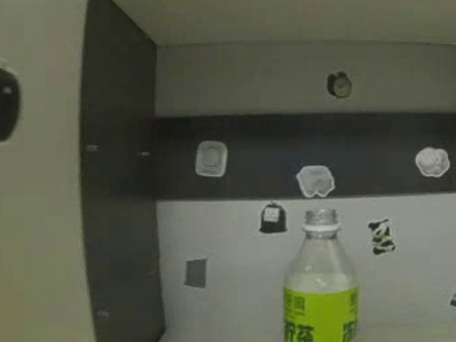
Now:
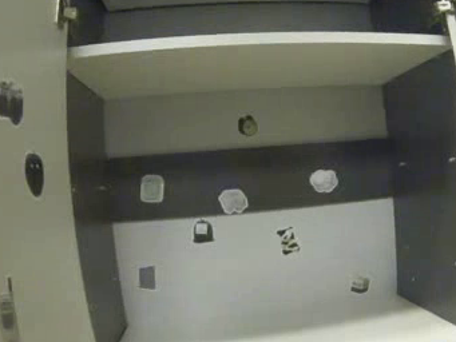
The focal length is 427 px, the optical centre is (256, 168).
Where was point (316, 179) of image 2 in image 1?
[423, 160]
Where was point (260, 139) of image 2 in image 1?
[353, 103]
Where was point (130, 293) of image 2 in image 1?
[172, 291]
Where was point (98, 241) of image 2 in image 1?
[133, 221]
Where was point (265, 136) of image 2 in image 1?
[360, 101]
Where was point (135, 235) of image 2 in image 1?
[185, 218]
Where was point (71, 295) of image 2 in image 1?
[61, 307]
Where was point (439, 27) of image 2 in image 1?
out of view
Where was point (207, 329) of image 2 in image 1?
out of view
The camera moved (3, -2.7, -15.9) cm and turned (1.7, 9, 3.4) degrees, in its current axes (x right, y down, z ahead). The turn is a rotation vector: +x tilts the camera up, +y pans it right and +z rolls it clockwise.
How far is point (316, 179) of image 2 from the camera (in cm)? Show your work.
Match in image 1: (423, 160)
Lens distortion: too large to triangulate
Depth by eye ≈ 70.9 cm
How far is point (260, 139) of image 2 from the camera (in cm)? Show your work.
Match in image 1: (353, 103)
Lens distortion: too large to triangulate
Depth by eye ≈ 69.4 cm
